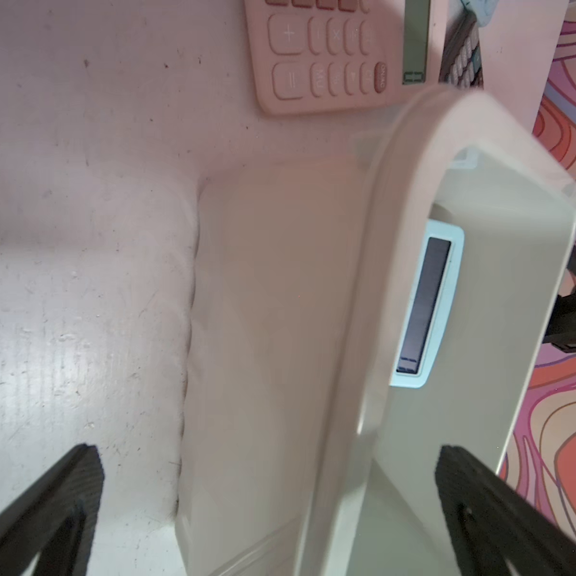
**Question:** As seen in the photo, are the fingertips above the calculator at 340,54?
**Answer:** no

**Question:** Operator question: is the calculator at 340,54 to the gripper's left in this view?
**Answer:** no

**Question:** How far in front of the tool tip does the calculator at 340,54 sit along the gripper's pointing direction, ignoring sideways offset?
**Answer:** 18.1 cm

